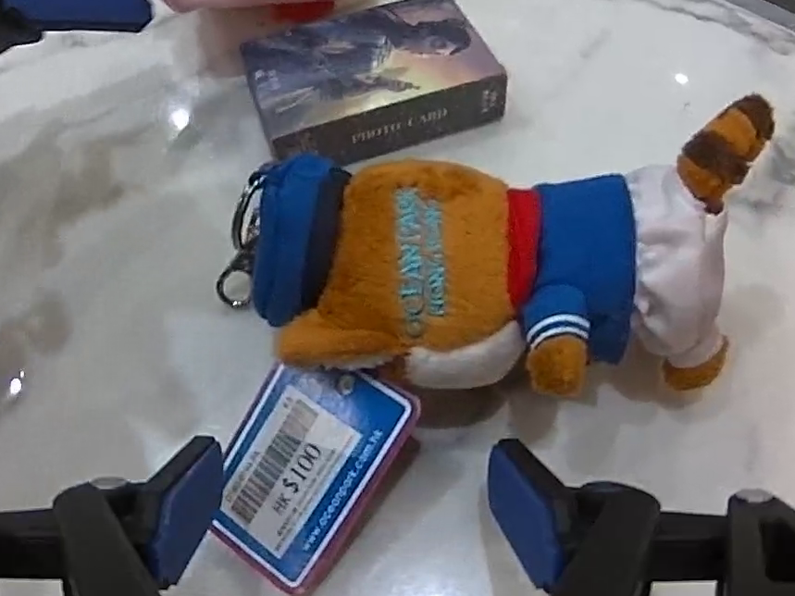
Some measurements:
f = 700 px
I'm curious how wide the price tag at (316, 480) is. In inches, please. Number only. 1.6
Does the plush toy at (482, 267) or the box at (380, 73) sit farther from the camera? box
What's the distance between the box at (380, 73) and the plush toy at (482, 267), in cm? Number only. 10.6
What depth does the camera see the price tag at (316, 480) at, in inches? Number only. 6.7
